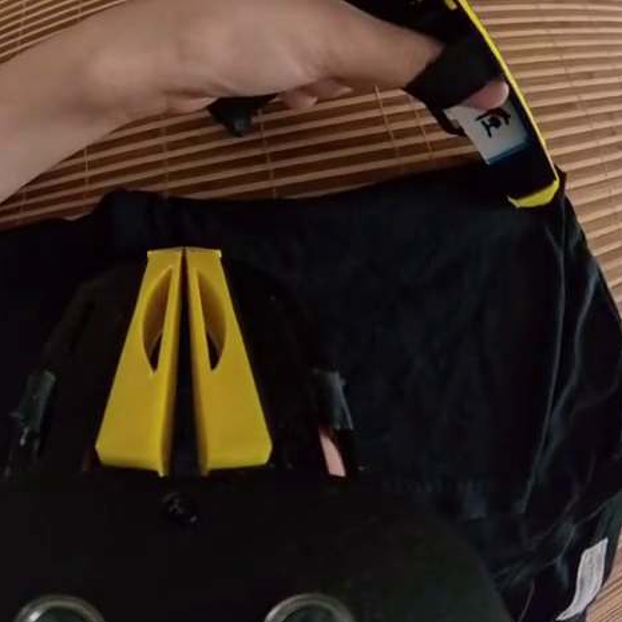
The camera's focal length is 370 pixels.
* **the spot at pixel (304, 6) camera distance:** 16.5 centimeters
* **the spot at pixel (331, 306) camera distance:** 32.5 centimeters
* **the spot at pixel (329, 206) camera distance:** 31.8 centimeters
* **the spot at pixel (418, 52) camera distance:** 18.4 centimeters
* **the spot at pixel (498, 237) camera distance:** 33.1 centimeters
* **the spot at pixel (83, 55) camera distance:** 15.9 centimeters
